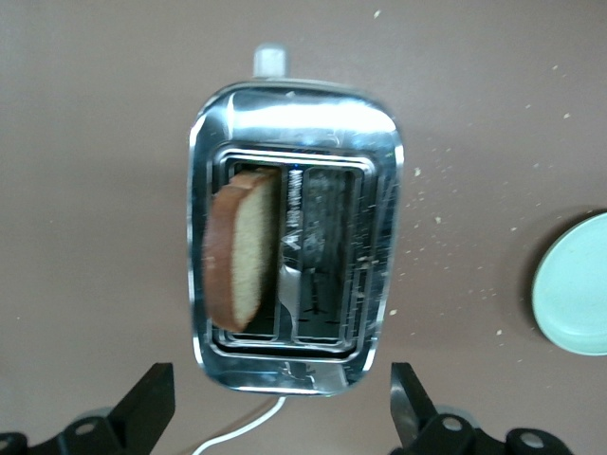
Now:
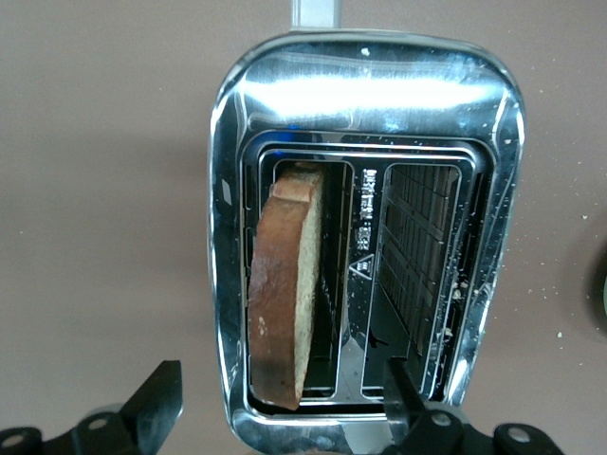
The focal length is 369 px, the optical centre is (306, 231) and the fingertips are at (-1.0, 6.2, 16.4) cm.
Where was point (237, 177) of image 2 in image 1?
[207, 172]
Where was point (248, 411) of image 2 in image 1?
[210, 343]
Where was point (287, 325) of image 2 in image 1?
[226, 262]
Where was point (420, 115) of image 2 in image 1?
[328, 135]
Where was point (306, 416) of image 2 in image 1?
[254, 355]
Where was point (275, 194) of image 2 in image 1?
[230, 184]
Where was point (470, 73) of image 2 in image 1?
[361, 109]
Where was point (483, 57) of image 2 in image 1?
[369, 99]
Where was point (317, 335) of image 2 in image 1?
[269, 300]
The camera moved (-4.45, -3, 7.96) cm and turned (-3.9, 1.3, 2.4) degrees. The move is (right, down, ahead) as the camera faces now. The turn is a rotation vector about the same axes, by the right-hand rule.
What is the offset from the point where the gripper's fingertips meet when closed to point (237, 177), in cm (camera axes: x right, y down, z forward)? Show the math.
Match in image 1: (207, 172)
Lens distortion: small
Without the rotation = (207, 172) rotated by (3.9, -1.3, -2.4) degrees = (194, 150)
Parallax in x = 194 - 237 = -43 px
Pixels from centre = 194 - 306 = -112 px
Depth = (focal length * move right - pixels from centre * move ahead) / parallax = (369 * (-4.45) - (-112) * 7.96) / (-43) = (-1642.05 - (-891.52)) / (-43) = -750.53 / (-43) = 17.5 cm
Right of the camera = (x - centre x) * depth / focal length = (237 - 306) * 17.5 / 369 = -3.3 cm
Down from the camera = (y - centre y) * depth / focal length = (177 - 231) * 17.5 / 369 = -2.6 cm
Offset = (right, down, depth) - fingertips = (-3.3, -2.6, 17.5) - (-1.0, 6.2, 16.4) = (-2.3, -8.8, 1.1) cm
Is that point where the fingertips would close? no
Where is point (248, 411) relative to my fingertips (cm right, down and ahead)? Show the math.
Match in image 1: (210, 343)
Lens distortion: small
Without the rotation = (210, 343) rotated by (3.9, -1.3, -2.4) degrees = (207, 321)
Parallax in y = 321 - 411 = -90 px
Pixels from centre = 321 - 231 = 90 px
Depth = (focal length * move down - pixels from centre * move ahead) / parallax = (369 * (-3) - 90 * 7.96) / (-90) = (-1107 - 716.4) / (-90) = -1823.4 / (-90) = 20.3 cm
Right of the camera = (x - centre x) * depth / focal length = (248 - 306) * 20.3 / 369 = -3.2 cm
Down from the camera = (y - centre y) * depth / focal length = (411 - 231) * 20.3 / 369 = 9.9 cm
Offset = (right, down, depth) - fingertips = (-3.2, 9.9, 20.3) - (-1.0, 6.2, 16.4) = (-2.2, 3.7, 3.9) cm
Is that point where the fingertips would close? no
